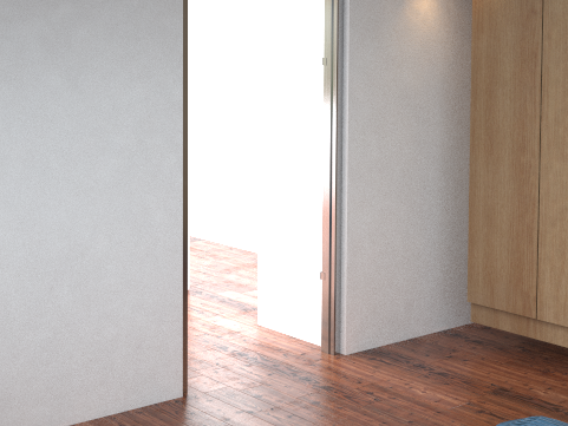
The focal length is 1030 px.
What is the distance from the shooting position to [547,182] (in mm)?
4790

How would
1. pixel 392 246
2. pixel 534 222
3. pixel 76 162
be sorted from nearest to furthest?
pixel 76 162
pixel 534 222
pixel 392 246

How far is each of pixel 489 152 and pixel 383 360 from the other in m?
1.14

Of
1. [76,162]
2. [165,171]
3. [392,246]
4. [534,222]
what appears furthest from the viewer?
[392,246]

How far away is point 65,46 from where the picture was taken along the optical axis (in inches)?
158

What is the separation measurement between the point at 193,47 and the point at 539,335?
411 cm

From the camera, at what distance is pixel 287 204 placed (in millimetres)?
5414

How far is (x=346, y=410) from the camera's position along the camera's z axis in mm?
4397

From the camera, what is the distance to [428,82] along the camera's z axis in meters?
5.28

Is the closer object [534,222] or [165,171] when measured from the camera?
[165,171]

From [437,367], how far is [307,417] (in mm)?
900

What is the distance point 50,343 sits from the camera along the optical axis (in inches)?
163

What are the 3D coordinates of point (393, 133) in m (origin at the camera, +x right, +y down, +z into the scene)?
(0.56, -0.40, 5.17)

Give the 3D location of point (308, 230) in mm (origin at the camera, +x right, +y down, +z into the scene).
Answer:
(129, 86, 5299)

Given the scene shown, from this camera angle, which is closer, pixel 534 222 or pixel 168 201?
pixel 168 201

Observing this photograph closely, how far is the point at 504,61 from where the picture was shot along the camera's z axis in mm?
4906

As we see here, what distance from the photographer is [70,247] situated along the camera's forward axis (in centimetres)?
414

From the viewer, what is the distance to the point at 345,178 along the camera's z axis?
503cm

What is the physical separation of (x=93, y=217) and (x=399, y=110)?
175 centimetres

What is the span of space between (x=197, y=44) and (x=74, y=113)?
4.05 m

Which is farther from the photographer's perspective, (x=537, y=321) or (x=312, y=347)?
(x=312, y=347)

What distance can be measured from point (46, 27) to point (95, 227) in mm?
818

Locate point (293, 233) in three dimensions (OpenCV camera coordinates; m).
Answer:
(0.05, 0.10, 5.40)
